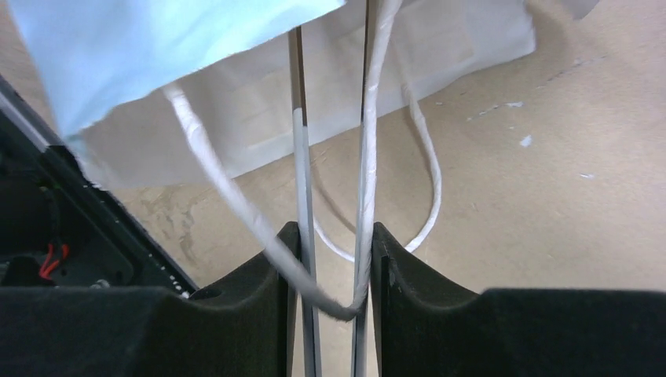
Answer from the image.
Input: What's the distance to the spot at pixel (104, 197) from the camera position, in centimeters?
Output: 27.3 cm.
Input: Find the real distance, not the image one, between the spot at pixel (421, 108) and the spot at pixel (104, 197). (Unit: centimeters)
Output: 25.6 cm.
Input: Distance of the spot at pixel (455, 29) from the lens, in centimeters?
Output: 19.0 cm.
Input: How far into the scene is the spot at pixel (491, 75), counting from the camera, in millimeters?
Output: 191 mm.
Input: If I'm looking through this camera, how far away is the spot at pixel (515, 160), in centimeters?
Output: 19.4 cm.
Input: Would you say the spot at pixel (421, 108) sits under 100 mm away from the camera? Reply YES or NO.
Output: NO.
